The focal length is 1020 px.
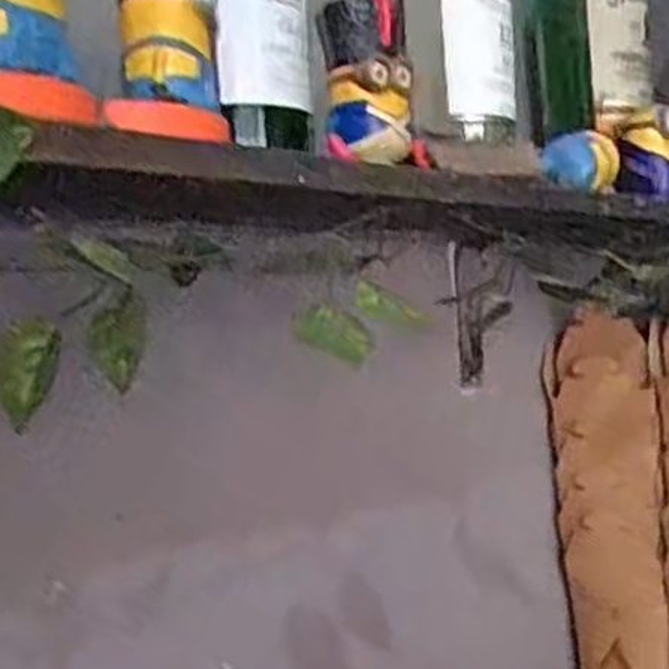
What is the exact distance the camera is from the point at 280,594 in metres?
0.602

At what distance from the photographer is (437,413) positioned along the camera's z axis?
27.15 inches

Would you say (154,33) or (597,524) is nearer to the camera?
(154,33)

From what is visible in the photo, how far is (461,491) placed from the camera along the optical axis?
70.7 centimetres

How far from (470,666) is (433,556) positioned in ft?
0.285

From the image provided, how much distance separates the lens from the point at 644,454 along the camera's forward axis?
727 millimetres

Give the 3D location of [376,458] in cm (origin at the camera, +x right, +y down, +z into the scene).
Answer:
(2.7, 7.9, 65.0)

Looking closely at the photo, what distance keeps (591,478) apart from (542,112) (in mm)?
279

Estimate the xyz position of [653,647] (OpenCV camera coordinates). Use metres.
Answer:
(0.231, 0.227, 0.724)

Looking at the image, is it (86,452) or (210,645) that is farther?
(210,645)

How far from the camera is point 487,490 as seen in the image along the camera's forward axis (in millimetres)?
722

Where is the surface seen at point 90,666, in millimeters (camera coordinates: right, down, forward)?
(-120, 163, 504)

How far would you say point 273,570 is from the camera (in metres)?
0.595

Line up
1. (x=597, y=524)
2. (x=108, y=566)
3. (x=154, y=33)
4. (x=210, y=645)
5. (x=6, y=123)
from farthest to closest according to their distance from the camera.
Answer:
(x=597, y=524), (x=210, y=645), (x=108, y=566), (x=154, y=33), (x=6, y=123)

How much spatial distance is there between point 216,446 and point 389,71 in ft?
0.688

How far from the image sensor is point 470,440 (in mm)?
713

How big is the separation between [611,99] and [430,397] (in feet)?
0.820

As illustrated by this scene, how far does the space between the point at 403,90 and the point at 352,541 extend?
28.6 centimetres

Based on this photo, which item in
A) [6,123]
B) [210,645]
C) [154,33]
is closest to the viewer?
[6,123]

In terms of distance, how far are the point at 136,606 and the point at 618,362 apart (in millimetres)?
396

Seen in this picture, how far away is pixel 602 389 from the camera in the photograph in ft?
2.436

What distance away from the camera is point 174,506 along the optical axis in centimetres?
52.0

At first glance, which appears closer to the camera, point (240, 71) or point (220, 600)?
point (240, 71)
